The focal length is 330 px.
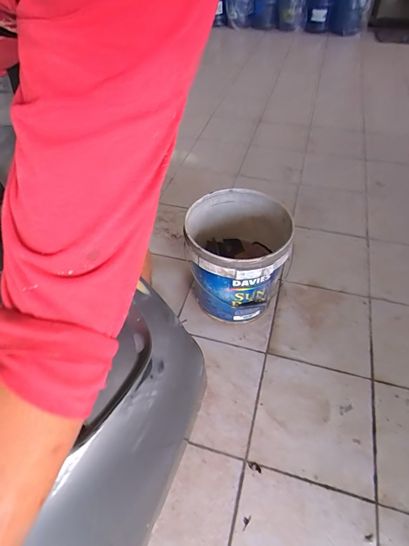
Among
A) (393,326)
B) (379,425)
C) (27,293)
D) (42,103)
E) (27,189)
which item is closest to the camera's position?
(42,103)

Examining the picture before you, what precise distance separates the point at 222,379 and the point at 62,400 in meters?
0.753

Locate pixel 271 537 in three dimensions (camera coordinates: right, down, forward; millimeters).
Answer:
(144, 570, 708)

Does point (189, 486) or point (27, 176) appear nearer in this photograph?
point (27, 176)

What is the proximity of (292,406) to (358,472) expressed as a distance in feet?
0.662

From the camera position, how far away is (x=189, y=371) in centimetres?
55.1

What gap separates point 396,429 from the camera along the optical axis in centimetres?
84.1

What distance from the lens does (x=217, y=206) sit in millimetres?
1017

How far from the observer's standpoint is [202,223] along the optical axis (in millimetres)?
1036

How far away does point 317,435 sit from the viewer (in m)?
0.836

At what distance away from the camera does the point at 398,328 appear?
1021 mm

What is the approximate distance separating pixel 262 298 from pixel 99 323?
77.0 cm

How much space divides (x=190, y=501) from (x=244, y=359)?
0.378 m

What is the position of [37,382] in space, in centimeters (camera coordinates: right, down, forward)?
(-11.1, 7.3, 21.9)

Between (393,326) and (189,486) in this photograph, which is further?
(393,326)

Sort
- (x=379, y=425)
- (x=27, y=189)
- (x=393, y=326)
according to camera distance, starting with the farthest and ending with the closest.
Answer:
(x=393, y=326) > (x=379, y=425) > (x=27, y=189)

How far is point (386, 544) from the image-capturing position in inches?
27.56

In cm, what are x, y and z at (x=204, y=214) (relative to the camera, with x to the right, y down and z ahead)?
(0.1, -18.1, 102.2)

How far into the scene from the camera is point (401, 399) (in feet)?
2.949

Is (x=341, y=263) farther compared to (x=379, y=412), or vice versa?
(x=341, y=263)

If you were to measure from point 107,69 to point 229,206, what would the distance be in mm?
863

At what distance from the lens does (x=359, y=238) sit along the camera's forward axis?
1.265m

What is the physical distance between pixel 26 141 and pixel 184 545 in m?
0.835
